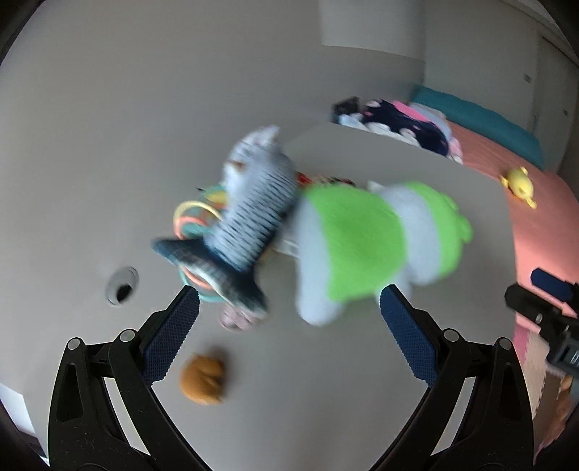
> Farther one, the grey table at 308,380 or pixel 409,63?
pixel 409,63
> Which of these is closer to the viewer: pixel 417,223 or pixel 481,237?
pixel 417,223
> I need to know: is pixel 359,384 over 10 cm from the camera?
yes
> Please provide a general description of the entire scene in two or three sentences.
A grey table holds several items, including a grey plush toy, a green and white plush toy, some colourful rings and a small orange object. Dark gripper fingers extend into the lower part of the view. Beyond the table, a pink surface with a teal cushion and a small yellow object can be seen.
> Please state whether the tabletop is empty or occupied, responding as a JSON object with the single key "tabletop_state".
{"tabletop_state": "occupied"}
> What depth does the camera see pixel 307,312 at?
17 cm
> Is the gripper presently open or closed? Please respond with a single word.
Open
